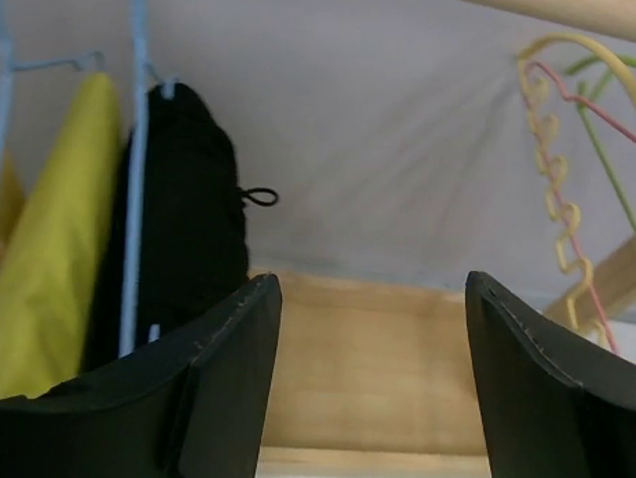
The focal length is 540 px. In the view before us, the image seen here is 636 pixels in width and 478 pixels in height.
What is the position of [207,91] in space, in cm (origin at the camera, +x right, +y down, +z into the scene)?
(-11.6, -15.7, 57.9)

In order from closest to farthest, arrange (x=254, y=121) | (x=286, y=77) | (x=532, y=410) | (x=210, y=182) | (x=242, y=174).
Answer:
(x=532, y=410), (x=210, y=182), (x=286, y=77), (x=254, y=121), (x=242, y=174)

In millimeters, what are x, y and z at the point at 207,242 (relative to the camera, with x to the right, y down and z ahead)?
(-78, 2, 395)

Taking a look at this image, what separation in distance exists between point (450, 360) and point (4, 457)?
74.4 cm

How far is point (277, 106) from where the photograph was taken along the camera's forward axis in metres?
0.59

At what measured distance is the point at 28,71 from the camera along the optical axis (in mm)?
574

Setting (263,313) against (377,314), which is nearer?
(263,313)

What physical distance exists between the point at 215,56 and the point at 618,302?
45.0 centimetres

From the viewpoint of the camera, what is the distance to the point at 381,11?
1.614 feet

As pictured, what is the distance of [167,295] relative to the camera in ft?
1.13

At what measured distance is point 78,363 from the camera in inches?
12.94

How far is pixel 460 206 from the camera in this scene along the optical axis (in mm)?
703

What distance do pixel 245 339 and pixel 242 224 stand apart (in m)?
0.36

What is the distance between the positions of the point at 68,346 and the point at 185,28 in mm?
332

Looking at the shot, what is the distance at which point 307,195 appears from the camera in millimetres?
704

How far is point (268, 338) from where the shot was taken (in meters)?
0.14

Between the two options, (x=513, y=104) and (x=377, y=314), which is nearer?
(x=513, y=104)

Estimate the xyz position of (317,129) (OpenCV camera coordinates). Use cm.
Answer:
(0.0, -12.4, 61.4)

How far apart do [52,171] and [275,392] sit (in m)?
0.40

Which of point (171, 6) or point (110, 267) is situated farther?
point (171, 6)

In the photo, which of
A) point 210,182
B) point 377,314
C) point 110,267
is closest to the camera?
point 110,267

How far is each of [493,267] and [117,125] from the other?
574 mm

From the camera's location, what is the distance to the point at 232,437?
106 millimetres
